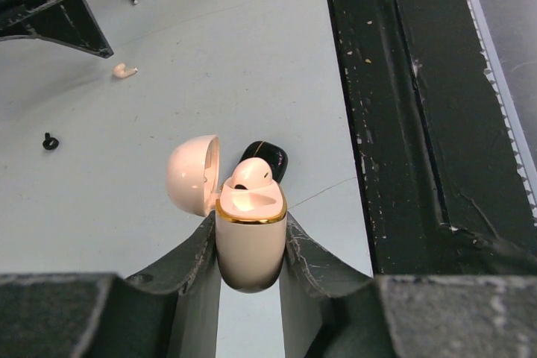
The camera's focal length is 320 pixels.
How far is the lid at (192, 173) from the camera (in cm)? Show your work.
Actual size ≈ 2.3 cm
Opposite edges: (191, 212), (193, 138)
Apparent size = sqrt((193 - 191)^2 + (212 - 138)^2) = 74 px
Depth = focal length * actual size / apparent size = 320 * 2.3 / 74 = 9.9 cm
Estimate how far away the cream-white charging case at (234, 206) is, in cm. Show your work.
Actual size ≈ 5.0 cm
Opposite edges: (190, 140), (278, 273)
Apparent size = sqrt((278 - 190)^2 + (273 - 140)^2) = 159 px
Depth = focal length * actual size / apparent size = 320 * 5.0 / 159 = 10.1 cm
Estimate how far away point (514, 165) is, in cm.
25.1
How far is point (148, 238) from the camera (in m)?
0.341
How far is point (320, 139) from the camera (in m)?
0.312
